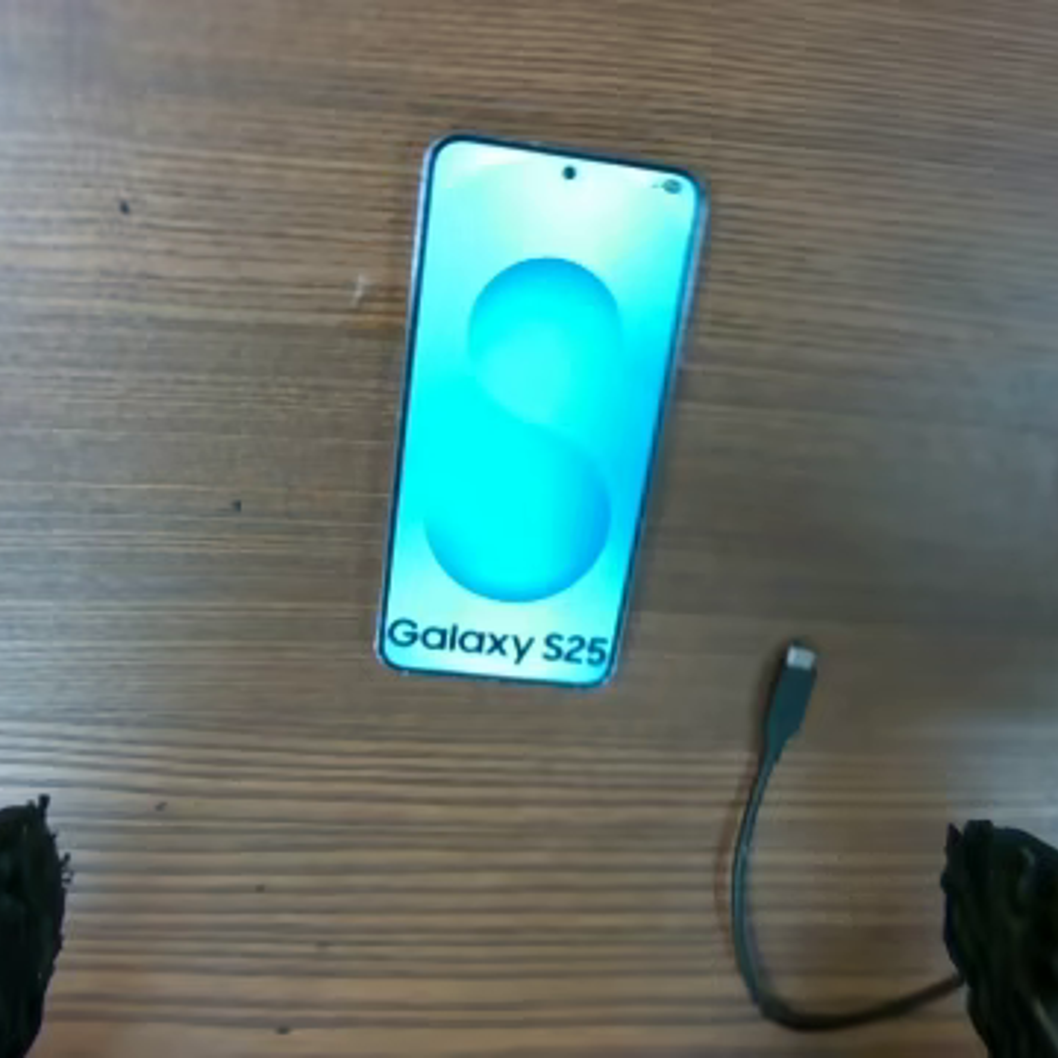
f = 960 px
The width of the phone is 6.8cm.
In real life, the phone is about 14.4cm long.
